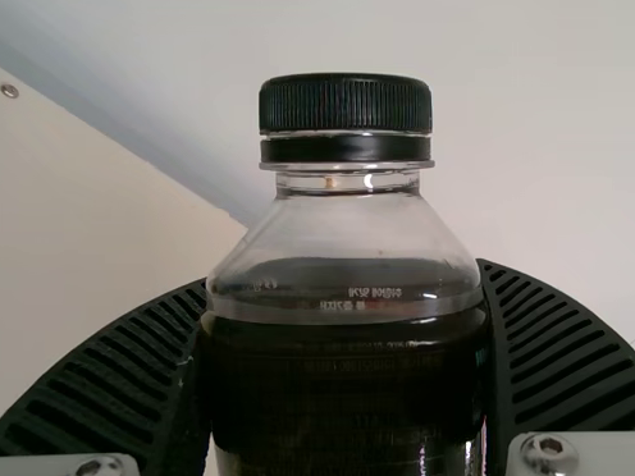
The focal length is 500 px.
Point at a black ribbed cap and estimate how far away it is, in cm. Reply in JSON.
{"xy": [297, 103], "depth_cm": 9.6}
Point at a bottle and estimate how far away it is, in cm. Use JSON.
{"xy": [343, 339], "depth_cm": 8.7}
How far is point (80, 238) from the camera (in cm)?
44.5
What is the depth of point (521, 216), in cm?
69.4
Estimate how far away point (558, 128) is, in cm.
60.2
